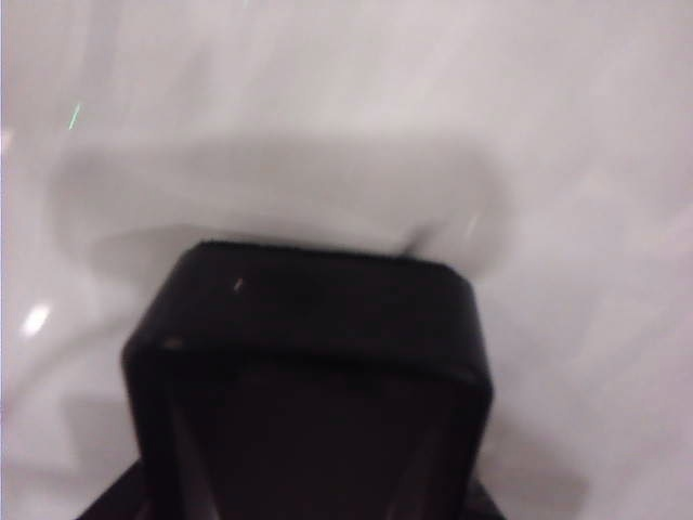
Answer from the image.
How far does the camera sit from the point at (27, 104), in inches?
about 3.2 in
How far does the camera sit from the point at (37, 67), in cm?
about 7.9 cm
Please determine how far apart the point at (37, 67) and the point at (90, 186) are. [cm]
about 2.0 cm
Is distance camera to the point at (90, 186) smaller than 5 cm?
no
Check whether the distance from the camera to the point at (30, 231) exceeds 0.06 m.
yes
